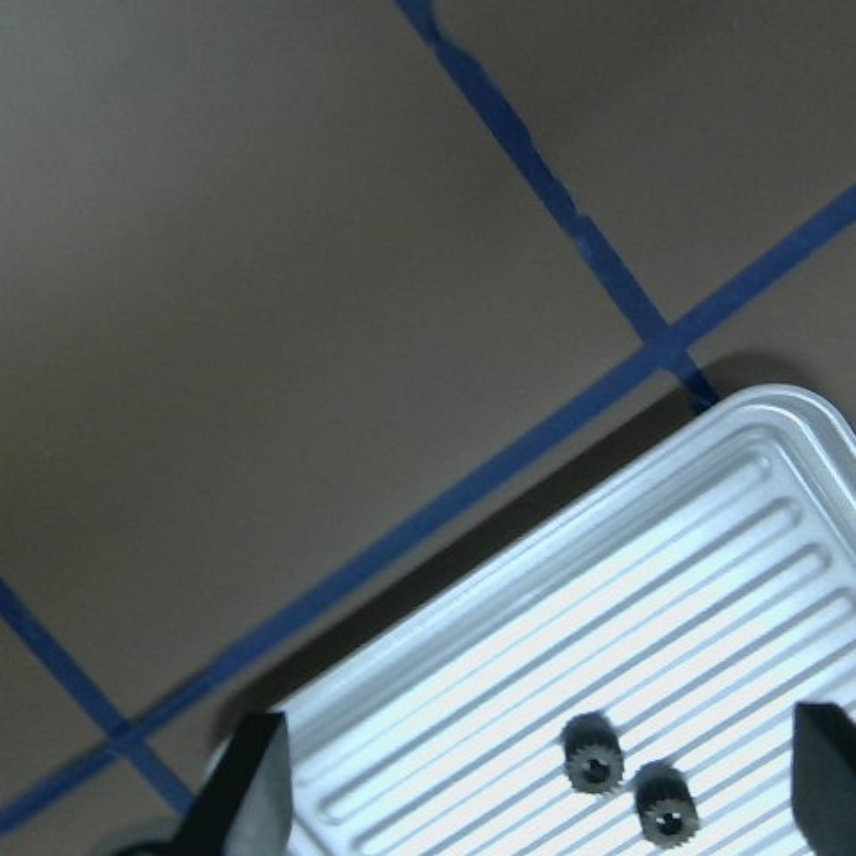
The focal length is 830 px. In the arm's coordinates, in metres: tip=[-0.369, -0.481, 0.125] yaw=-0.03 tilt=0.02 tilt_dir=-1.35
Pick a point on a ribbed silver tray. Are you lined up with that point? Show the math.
Ribbed silver tray: pixel (746, 575)
Going straight down, the gripper lands at: (507, 545)
Gap right in the picture ≈ 0.084 m
Gap up in the picture ≈ -0.012 m
Picture right, in the arm's axes = (cos(yaw), sin(yaw)) = (cos(-0.03), sin(-0.03)) = (1.000, -0.030)
Picture up, in the arm's axes = (-sin(yaw), cos(yaw)) = (0.030, 1.000)
Move = gap right * picture right + gap up * picture up = 0.084 * (1.000, -0.030) + (-0.012) * (0.030, 1.000) = (0.084, -0.015) m
New position = tip + move = (-0.369, -0.481) + (0.084, -0.015) = (-0.285, -0.496) m
Length of the move = sqrt(0.084^2 + (-0.015)^2) = 0.085 m
Lined up (within 0.02 m)? 0.085 >= 0.02, so no
